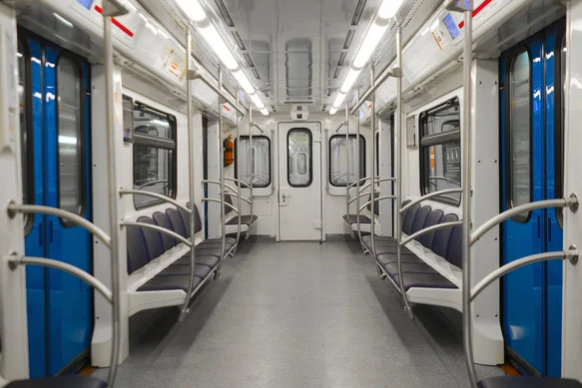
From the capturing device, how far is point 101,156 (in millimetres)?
2742

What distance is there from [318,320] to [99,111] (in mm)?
2500

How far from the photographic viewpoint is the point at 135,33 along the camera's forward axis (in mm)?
2722

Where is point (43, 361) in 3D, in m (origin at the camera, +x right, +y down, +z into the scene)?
(-1.45, 0.98, 2.29)

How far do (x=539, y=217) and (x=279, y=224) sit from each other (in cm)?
552

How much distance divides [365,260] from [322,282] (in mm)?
1361

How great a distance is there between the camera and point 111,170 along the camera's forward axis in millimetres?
1498

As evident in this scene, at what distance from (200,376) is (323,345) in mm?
978

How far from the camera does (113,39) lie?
96.0 inches

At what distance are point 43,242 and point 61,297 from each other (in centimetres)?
41

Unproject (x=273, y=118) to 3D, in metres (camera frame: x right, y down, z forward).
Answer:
(-0.35, -1.50, 7.71)

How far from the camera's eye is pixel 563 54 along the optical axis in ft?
7.04

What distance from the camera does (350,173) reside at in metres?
7.65

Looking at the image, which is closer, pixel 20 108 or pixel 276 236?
pixel 20 108

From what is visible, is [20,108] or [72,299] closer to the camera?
[20,108]

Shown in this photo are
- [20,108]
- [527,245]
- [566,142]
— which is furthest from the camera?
[527,245]

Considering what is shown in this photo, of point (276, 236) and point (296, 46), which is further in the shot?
point (276, 236)

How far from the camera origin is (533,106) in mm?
2419

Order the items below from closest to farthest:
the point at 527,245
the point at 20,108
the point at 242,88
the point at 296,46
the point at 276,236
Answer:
the point at 20,108 → the point at 527,245 → the point at 296,46 → the point at 242,88 → the point at 276,236

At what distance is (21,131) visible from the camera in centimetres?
214

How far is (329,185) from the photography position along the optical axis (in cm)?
770

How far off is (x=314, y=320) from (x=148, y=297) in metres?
1.49

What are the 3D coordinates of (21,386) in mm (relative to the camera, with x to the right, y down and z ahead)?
(-1063, 760, 1536)
